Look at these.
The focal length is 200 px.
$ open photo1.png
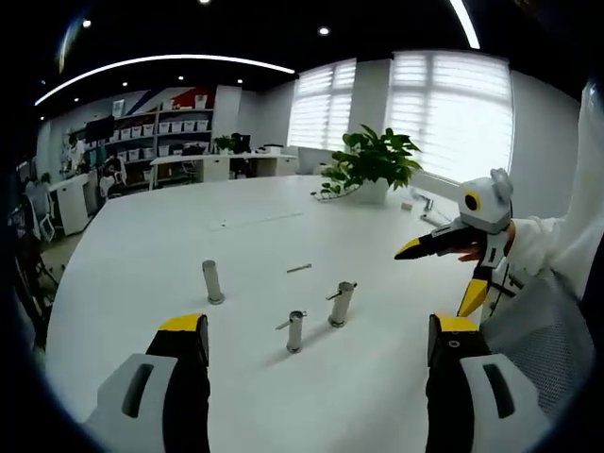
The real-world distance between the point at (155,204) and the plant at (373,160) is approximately 90 cm.
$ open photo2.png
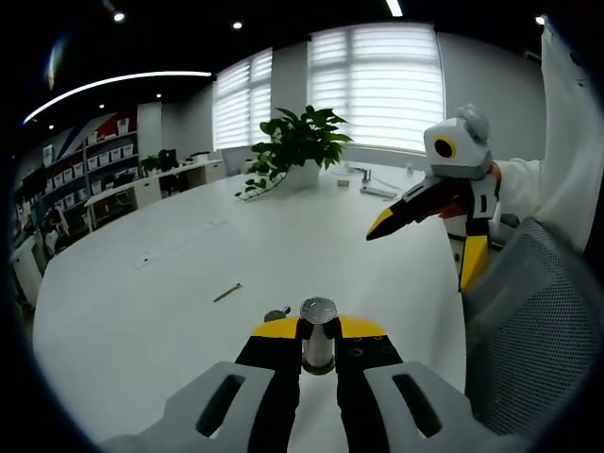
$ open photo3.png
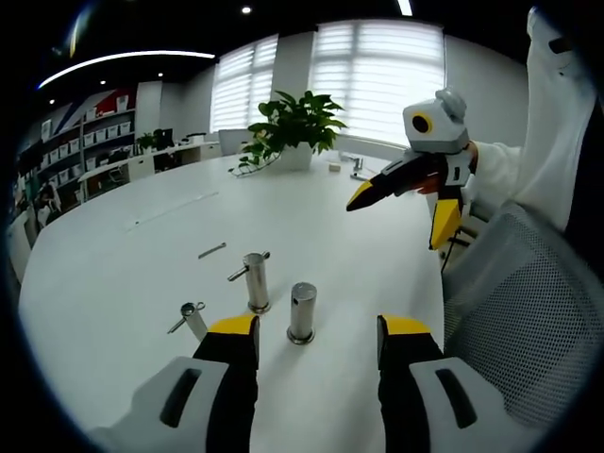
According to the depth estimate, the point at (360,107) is 205 cm from the camera.
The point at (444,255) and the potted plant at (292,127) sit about 189 cm from each other.
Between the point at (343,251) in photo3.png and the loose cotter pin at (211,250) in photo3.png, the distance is 21 cm.
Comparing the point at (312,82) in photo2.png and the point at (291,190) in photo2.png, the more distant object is the point at (312,82) in photo2.png.
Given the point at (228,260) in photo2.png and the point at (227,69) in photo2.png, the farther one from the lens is the point at (227,69) in photo2.png.
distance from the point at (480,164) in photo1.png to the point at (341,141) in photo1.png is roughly 218 cm
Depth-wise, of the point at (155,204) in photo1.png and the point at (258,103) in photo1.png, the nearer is the point at (155,204) in photo1.png.
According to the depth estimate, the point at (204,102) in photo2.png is 327 cm from the camera.
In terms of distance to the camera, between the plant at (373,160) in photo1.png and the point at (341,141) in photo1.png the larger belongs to the point at (341,141) in photo1.png.
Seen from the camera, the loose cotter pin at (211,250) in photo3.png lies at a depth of 28 cm.
